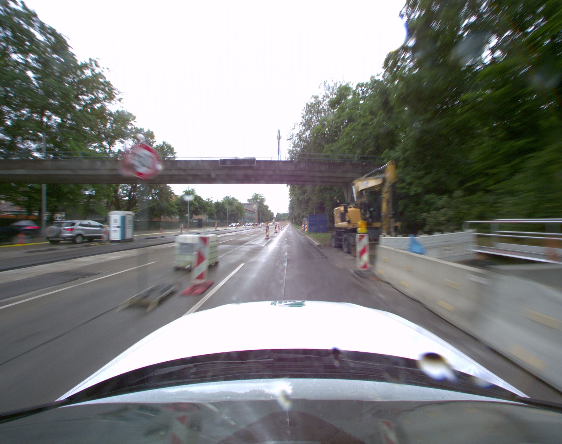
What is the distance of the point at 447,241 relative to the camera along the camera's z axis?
680cm

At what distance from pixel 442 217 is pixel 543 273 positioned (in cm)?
866

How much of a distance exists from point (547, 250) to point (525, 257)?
1075mm

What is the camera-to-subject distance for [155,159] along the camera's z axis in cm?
386

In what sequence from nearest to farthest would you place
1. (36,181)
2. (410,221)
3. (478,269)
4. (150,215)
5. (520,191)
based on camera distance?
(478,269)
(520,191)
(410,221)
(36,181)
(150,215)

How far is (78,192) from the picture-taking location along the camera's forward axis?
75.4 feet

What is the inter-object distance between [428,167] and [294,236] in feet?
45.3

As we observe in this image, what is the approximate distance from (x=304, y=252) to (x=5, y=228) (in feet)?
61.0

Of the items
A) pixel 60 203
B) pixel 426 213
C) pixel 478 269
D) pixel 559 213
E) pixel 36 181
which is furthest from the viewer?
pixel 60 203

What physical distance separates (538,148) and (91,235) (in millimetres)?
25244

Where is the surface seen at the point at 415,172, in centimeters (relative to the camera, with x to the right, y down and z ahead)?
(906, -333, 1464)

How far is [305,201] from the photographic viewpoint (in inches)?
1975

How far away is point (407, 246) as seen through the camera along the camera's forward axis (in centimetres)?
662

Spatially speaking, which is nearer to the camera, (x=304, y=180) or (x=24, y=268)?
(x=24, y=268)

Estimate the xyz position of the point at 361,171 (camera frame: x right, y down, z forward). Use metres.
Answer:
(5.34, -3.37, 14.60)

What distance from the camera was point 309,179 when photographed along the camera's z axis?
15731mm

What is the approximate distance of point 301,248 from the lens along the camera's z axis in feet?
41.1

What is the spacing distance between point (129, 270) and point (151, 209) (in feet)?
125

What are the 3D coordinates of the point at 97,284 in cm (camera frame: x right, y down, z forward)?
(-471, 159, 530)

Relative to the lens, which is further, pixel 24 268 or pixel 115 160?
pixel 24 268

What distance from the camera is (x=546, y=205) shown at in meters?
6.78

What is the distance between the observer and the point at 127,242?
15704 millimetres
